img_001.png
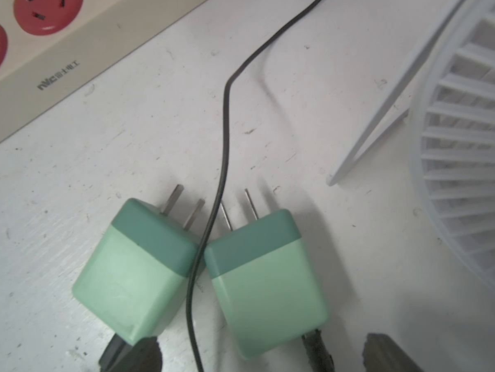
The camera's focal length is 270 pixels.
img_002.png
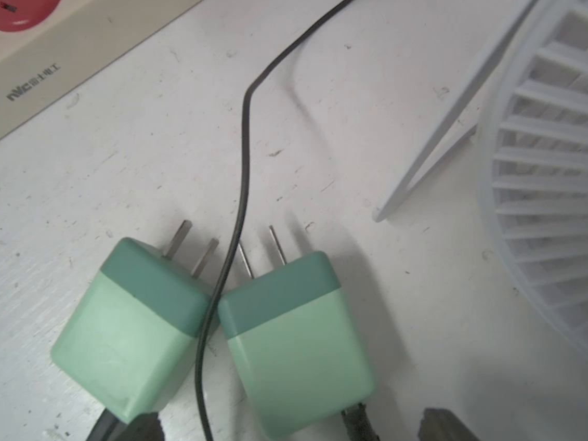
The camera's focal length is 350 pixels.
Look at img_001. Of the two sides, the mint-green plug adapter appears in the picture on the left.
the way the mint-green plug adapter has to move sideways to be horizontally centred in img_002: right.
